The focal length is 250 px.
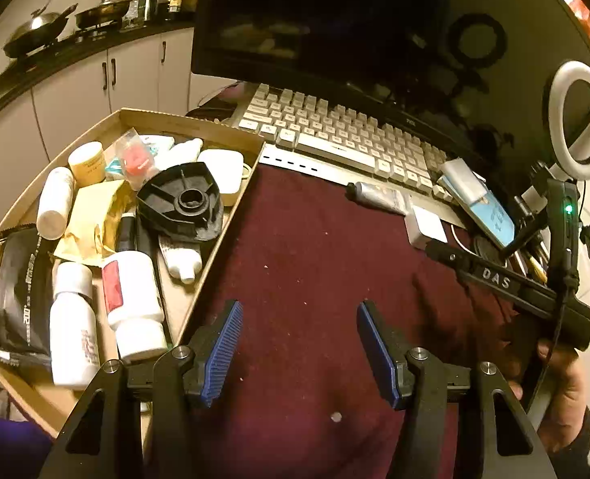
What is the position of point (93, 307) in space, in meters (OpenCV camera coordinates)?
(-0.141, 0.046, 0.128)

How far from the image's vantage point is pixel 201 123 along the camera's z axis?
239 millimetres

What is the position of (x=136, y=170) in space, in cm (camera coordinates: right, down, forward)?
(-13.0, -5.7, 17.0)

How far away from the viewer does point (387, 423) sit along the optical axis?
0.458 feet

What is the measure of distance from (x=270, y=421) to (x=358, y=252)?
6.68 inches

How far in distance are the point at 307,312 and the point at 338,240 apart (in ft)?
0.275

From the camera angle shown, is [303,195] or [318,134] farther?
[318,134]

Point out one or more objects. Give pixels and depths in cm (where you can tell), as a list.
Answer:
- cardboard tray [221, 240]
- black plastic disc [182, 206]: 15.0 cm
- white keyboard [342, 139]: 31.3 cm
- maroon cloth [310, 265]: 21.3 cm
- ring light [581, 119]

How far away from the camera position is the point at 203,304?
165mm

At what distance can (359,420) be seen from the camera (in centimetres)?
13.9

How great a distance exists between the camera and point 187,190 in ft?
0.512

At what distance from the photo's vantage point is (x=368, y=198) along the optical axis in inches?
10.83

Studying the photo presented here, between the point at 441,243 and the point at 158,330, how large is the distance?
22.1cm

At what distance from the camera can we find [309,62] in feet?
0.957

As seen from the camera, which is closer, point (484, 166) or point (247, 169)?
point (247, 169)

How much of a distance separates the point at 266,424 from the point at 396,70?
42.9cm

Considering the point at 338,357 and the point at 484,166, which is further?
the point at 484,166

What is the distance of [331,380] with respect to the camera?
0.509ft
